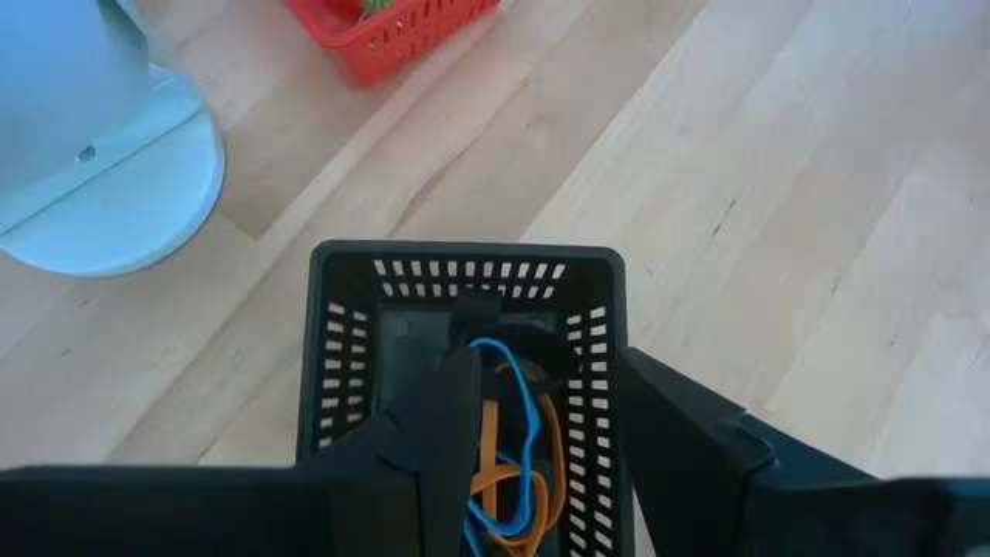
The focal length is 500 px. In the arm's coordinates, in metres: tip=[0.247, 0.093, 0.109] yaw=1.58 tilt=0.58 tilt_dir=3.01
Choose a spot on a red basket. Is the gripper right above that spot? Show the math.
Red basket: at (376, 44)
Going straight down, the gripper lands at: (505, 384)
Gap right in the image ≈ -0.056 m
Gap up in the image ≈ 0.142 m
Image right, in the arm's axes = (cos(yaw), sin(yaw)) = (cos(1.58), sin(1.58)) = (-0.009, 1.000)
Image up, in the arm's axes = (-sin(yaw), cos(yaw)) = (-1.000, -0.009)
Move = gap right * image right + gap up * image up = -0.056 * (-0.009, 1.000) + 0.142 * (-1.000, -0.009) = (-0.141, -0.057) m
Target = tip + move = (0.247, 0.093) + (-0.141, -0.057) = (0.106, 0.036) m
Distance to move = sqrt((-0.141)^2 + (-0.057)^2) = 0.152 m
Lined up (within 0.02 m)? 0.152 >= 0.02, so no
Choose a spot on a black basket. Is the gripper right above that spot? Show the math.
Black basket: at (387, 285)
Going straight down, the gripper lands at: (505, 384)
Gap right in the image ≈ -0.049 m
Gap up in the image ≈ 0.040 m
Image right, in the arm's axes = (cos(yaw), sin(yaw)) = (cos(1.58), sin(1.58)) = (-0.009, 1.000)
Image up, in the arm's axes = (-sin(yaw), cos(yaw)) = (-1.000, -0.009)
Move = gap right * image right + gap up * image up = -0.049 * (-0.009, 1.000) + 0.040 * (-1.000, -0.009) = (-0.040, -0.049) m
Target = tip + move = (0.247, 0.093) + (-0.040, -0.049) = (0.207, 0.044) m
Distance to move = sqrt((-0.040)^2 + (-0.049)^2) = 0.063 m
Lined up (within 0.02 m)? 0.063 >= 0.02, so no
